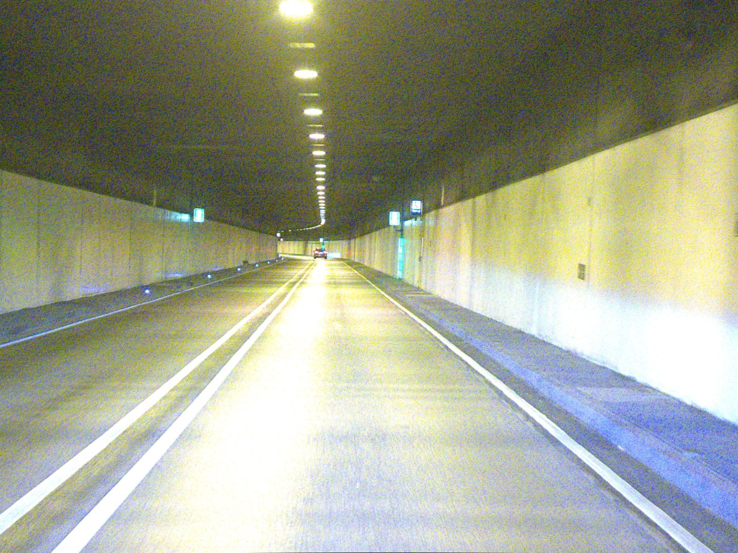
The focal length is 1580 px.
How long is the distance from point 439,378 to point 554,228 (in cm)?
727

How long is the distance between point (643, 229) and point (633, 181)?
0.96 meters

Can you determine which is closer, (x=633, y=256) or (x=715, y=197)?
(x=715, y=197)

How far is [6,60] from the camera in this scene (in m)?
28.7

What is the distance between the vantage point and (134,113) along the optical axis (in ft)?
135

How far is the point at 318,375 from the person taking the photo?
18.7 metres

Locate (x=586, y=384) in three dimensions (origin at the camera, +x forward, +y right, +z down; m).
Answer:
(16.30, 2.25, 1.11)

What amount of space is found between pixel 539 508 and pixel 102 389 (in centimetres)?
846

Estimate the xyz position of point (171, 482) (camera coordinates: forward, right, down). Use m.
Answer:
(10.20, -1.28, 1.32)

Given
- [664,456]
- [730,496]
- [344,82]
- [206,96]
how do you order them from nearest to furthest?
[730,496]
[664,456]
[344,82]
[206,96]

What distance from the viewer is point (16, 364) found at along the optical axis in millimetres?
19860

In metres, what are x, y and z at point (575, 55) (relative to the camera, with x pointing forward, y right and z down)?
(23.52, 3.08, -3.27)

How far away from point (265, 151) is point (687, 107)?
43.4 metres

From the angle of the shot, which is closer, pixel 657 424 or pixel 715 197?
pixel 657 424

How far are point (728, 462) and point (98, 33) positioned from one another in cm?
1715

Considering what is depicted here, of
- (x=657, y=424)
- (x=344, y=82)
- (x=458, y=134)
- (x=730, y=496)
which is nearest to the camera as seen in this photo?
(x=730, y=496)

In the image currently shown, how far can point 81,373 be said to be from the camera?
18633mm

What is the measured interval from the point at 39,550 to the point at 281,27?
17.3m

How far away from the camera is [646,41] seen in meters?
17.7

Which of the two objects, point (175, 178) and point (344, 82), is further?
point (175, 178)

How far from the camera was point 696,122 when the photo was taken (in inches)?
595

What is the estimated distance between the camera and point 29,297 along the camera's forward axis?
31.5 m

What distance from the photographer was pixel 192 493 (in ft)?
32.3
